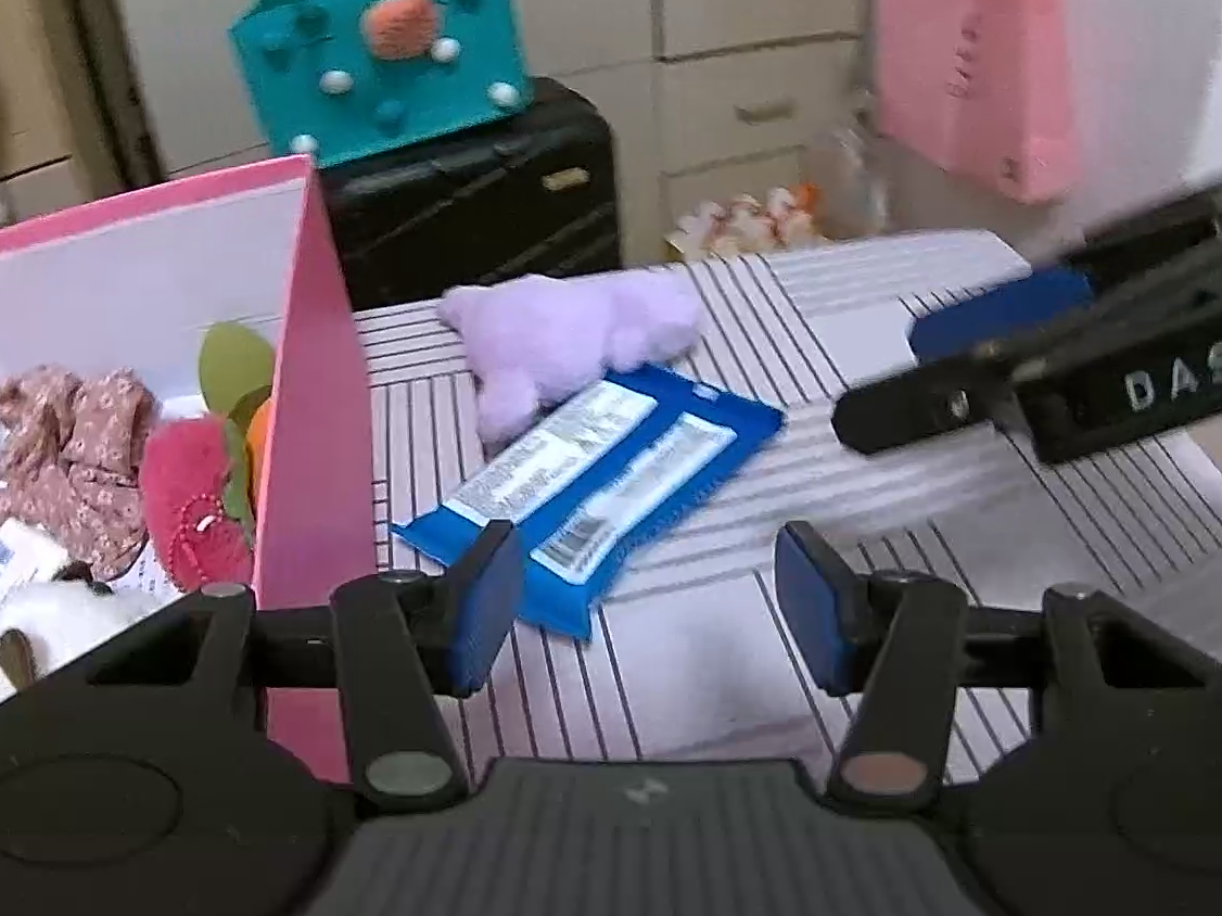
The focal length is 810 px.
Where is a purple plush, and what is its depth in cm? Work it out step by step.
Position in the image: (568, 332)
Opposite edges: (470, 372), (695, 295)
Size in the image = sqrt((695 - 470)^2 + (372 - 295)^2) = 238 px
Actual size ≈ 10.2 cm
Distance = focal length * actual size / size in the image = 810 * 10.2 / 238 = 34.7 cm
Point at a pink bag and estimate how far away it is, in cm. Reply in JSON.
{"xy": [975, 72], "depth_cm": 85.4}
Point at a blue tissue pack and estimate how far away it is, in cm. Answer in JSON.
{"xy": [600, 484], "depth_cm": 28.3}
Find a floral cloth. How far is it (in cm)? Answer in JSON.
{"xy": [74, 457], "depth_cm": 27.5}
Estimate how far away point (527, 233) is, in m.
0.929
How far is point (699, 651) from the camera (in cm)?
24.9
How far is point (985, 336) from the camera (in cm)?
21.8
